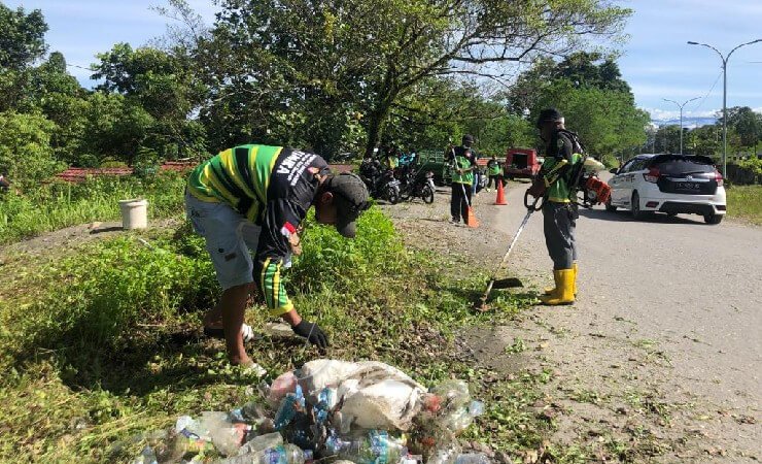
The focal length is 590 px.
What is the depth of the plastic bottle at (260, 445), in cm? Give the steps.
Edges: (239, 449), (283, 438)
Physical size ≈ 19.8 cm
Size in the image = sqrt((283 - 239)^2 + (449 - 438)^2) = 45 px
Depth = focal length * physical size / size in the image = 590 * 19.8 / 45 = 259.6 cm
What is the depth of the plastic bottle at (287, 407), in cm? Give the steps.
Edges: (273, 424), (304, 396)
Physical size ≈ 19.4 cm
Size in the image = sqrt((304 - 273)^2 + (424 - 396)^2) = 42 px
Depth = focal length * physical size / size in the image = 590 * 19.4 / 42 = 272.5 cm
